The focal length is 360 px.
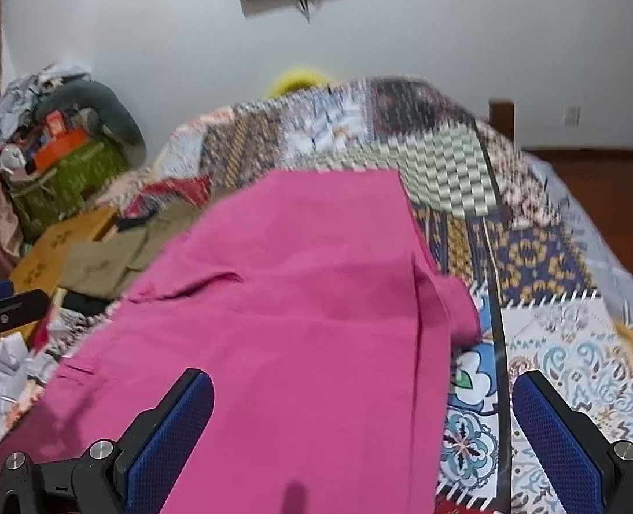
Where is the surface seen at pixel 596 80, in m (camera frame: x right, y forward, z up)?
(1.288, 1.159, 0.881)

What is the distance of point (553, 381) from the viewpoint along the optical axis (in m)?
0.202

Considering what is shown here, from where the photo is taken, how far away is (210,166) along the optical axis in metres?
0.724

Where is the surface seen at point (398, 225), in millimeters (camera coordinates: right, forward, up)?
(87, 375, 34)

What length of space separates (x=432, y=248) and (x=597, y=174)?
5.267 feet

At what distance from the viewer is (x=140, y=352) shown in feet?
0.795

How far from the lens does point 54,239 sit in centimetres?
81.2

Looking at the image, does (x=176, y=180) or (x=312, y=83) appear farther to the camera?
(x=312, y=83)

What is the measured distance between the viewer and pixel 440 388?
201 millimetres

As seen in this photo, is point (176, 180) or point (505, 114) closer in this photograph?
point (176, 180)

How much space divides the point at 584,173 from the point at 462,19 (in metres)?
0.928

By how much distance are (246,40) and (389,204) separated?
4.370 feet

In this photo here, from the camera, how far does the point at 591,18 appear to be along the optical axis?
0.975 m

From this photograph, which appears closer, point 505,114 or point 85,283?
point 85,283

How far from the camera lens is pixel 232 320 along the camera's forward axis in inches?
10.34

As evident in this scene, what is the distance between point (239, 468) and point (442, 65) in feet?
5.155

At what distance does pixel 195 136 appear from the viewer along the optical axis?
2.567 ft

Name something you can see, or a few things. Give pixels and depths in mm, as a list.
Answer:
- pants [279,309]: 266 mm
